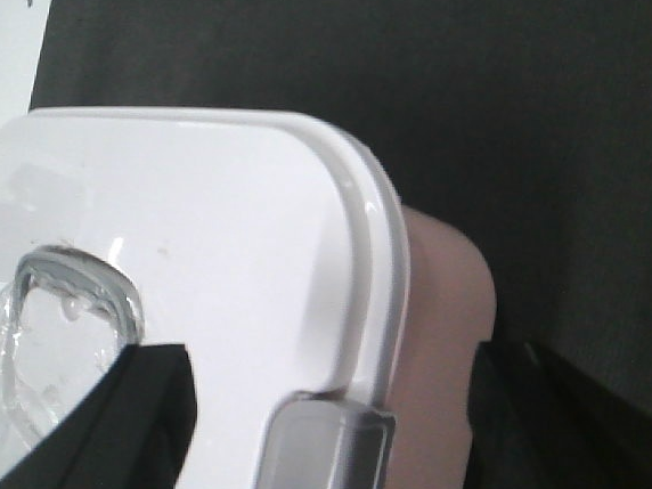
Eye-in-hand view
How far are point (617,152) and point (195,445) from each other (millimetres)? A rough figure will do.
=> 216
Is point (502,360) less than 190mm out from the lens?
=> Yep.
Depth to point (617,152), please. (Unit: millimetres) A rough figure will do.
=> 255
How far does point (141,352) sit from point (502,360) (millimetres)? A rough figure will do.
=> 64
Tell me the distance from the viewpoint to point (75,254). (Unit: millimetres) A rough figure will do.
=> 275
Which one is closer to the lens, point (141,352) or point (283,23), in this image?
=> point (141,352)
is point (123,120) behind point (195,445) depth-wise
=> Yep.
Point (75,254) and point (283,23): distance (millimetres)? A rough figure will do.
=> 234
